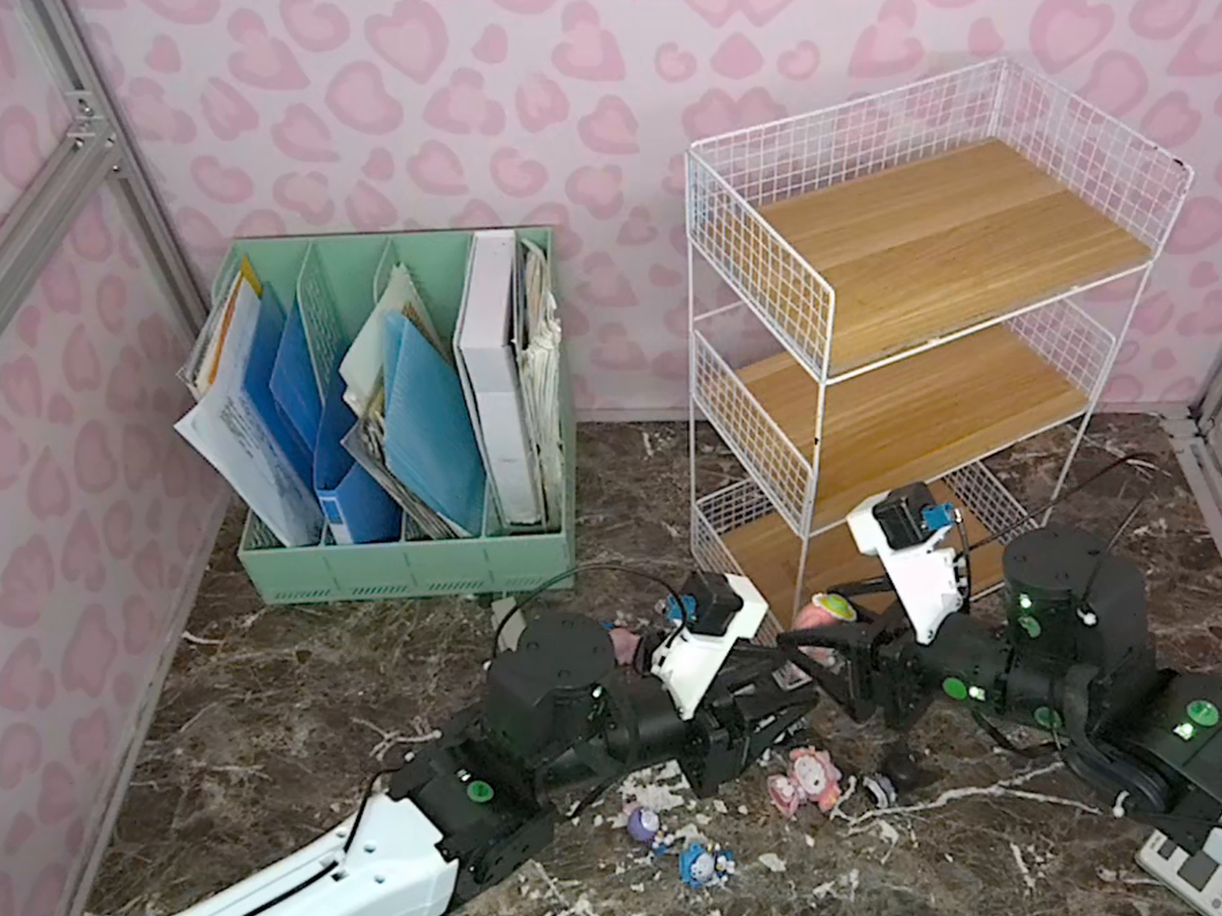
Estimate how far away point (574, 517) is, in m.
1.137
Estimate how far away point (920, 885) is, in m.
0.872
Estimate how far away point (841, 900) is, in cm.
86.8
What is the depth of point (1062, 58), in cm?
94.6
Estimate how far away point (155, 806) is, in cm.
93.0
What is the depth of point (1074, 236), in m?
0.781
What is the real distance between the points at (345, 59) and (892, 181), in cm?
51.9
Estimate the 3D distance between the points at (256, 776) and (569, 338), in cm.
57.9
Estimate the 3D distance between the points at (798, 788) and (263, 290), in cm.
73.6
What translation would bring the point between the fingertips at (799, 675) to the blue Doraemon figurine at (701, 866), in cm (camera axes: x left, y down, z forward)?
6.6, 18.8, 14.6
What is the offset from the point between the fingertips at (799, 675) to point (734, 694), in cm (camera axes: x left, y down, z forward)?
5.0, 0.1, -6.5
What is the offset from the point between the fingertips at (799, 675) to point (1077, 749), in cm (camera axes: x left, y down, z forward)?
-13.1, 1.2, -16.5
